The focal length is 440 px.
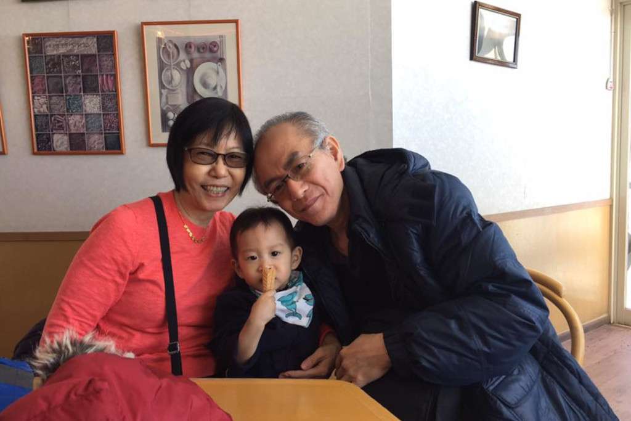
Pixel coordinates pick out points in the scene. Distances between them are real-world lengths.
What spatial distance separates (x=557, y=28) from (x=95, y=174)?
3.72 metres

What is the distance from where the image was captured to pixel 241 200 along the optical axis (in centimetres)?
259

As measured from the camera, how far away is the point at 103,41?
2.46 m

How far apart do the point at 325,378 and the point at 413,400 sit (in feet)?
1.13

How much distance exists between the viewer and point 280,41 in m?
2.50

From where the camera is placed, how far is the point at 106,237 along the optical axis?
1.33 meters

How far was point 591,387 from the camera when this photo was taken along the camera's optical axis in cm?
129

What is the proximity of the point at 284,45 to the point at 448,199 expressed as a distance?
63.1 inches

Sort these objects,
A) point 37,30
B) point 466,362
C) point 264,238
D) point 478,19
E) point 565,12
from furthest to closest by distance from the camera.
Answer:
point 565,12
point 478,19
point 37,30
point 264,238
point 466,362

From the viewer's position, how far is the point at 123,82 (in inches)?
98.0

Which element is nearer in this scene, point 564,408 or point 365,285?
point 564,408

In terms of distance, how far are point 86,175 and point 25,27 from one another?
2.94 ft

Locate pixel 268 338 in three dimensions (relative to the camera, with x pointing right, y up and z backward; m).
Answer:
(-0.15, -0.41, -1.40)

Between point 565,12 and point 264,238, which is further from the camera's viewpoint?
point 565,12

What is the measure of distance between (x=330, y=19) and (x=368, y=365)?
6.46 feet

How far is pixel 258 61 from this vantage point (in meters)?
2.51

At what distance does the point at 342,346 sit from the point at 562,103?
332 cm

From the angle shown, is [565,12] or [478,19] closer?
[478,19]

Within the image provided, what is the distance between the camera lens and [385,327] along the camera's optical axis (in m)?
1.45

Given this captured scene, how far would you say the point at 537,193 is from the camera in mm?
3641

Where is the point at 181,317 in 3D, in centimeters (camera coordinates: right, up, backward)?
(-44, -35, -144)

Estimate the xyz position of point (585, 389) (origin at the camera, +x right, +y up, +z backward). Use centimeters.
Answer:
(79, -52, -128)

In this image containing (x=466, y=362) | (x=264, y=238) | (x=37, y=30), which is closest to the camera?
(x=466, y=362)
